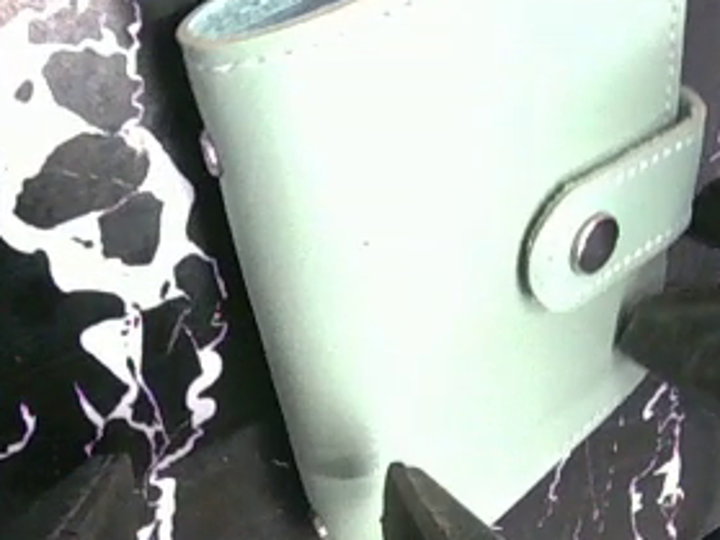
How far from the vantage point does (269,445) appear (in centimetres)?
16.5

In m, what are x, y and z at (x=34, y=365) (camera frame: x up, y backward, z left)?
(-0.013, -0.130, 0.043)

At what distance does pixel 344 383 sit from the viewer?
14.4 cm

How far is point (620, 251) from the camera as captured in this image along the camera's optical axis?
16.7 centimetres

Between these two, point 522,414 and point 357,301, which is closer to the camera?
point 357,301

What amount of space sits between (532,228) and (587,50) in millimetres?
26

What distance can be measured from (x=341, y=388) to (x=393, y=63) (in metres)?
0.048

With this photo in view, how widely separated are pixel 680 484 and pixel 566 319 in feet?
0.397

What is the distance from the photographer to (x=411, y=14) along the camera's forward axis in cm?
12.0

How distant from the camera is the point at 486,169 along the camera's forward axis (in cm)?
14.0

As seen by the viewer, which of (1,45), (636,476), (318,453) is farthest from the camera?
(636,476)

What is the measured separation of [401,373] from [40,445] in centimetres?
5.2

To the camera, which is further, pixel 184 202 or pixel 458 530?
pixel 184 202

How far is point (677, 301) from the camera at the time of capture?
17.6cm

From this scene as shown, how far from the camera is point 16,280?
0.123 metres

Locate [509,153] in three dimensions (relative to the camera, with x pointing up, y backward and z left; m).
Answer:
(0.016, -0.142, -0.020)

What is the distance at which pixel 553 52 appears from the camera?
0.456 feet

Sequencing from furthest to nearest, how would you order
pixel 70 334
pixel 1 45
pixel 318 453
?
pixel 318 453, pixel 70 334, pixel 1 45

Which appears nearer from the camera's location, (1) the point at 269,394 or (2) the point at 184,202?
(2) the point at 184,202

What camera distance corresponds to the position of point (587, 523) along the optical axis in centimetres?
24.7

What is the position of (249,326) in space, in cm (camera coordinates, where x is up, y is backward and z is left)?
(-0.9, -15.1, 1.7)

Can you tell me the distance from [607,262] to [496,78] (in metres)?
0.045

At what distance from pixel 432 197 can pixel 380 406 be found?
3.3cm
